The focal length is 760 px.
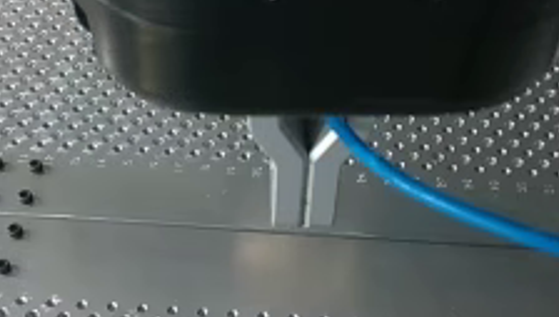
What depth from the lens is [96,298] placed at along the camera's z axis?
1.628 feet

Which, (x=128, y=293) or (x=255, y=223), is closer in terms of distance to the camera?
(x=128, y=293)

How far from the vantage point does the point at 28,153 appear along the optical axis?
57.7 centimetres

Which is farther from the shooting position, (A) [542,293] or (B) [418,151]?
(B) [418,151]

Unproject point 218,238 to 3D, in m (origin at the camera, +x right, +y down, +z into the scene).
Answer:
(-0.043, 0.057, 0.533)

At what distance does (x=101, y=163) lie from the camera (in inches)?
22.58

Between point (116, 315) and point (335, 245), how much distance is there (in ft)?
0.520

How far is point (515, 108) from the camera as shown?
25.10 inches

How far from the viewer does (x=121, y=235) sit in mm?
531

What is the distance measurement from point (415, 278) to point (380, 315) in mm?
40

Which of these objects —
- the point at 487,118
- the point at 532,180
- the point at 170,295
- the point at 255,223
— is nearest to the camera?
the point at 170,295

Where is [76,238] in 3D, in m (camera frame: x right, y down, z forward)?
(-0.143, 0.056, 0.527)

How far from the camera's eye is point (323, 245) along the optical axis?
1.752 ft

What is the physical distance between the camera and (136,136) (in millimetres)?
595

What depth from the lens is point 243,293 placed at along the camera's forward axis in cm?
50.6

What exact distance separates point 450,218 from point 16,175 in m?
0.323

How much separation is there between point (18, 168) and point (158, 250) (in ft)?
0.438

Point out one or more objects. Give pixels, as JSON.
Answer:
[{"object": "cable", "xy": [482, 223]}]
